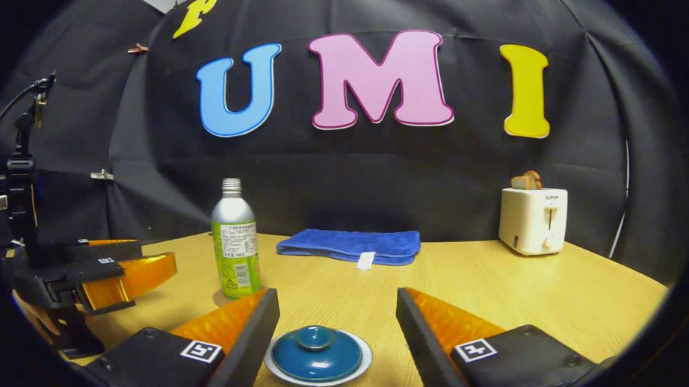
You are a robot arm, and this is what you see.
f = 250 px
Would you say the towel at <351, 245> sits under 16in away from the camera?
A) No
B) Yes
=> A
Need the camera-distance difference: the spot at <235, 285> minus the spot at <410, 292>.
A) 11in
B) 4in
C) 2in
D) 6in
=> D
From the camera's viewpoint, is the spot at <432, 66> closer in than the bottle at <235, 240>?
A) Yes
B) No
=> B
